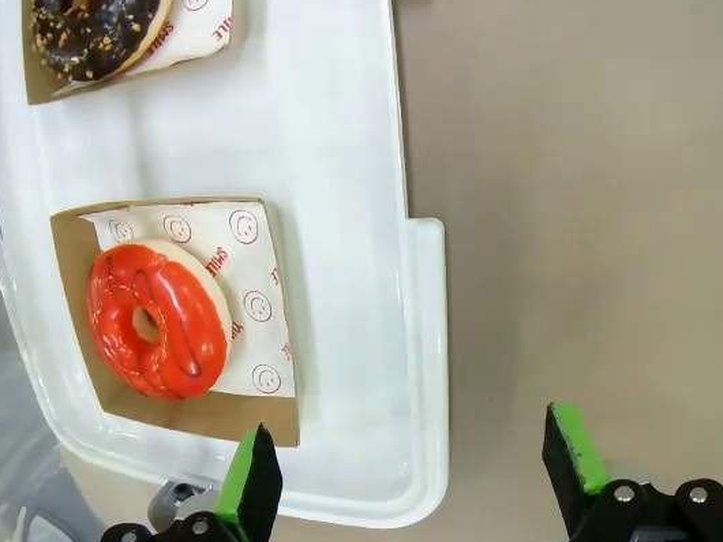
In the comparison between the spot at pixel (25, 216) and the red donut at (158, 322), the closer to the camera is the red donut at (158, 322).
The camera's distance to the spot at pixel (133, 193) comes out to 24.8 centimetres.
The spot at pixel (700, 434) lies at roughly 22.6 centimetres from the camera.
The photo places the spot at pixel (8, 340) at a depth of 29.7 centimetres.
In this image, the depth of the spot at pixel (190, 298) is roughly 23.1 centimetres.
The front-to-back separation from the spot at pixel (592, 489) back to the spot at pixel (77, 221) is 15.3 centimetres.
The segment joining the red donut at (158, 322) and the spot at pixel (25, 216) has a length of 14.1 centimetres.
